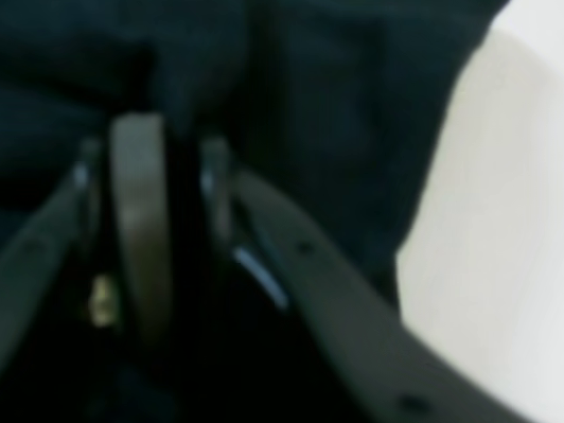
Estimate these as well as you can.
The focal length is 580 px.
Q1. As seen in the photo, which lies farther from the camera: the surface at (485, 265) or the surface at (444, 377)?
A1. surface at (485, 265)

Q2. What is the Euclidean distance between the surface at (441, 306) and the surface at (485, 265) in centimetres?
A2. 1.6

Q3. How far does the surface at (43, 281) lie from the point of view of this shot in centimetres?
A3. 7.3

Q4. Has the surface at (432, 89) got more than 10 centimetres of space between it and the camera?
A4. Yes.

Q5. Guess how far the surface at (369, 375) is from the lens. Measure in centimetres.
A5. 6.3

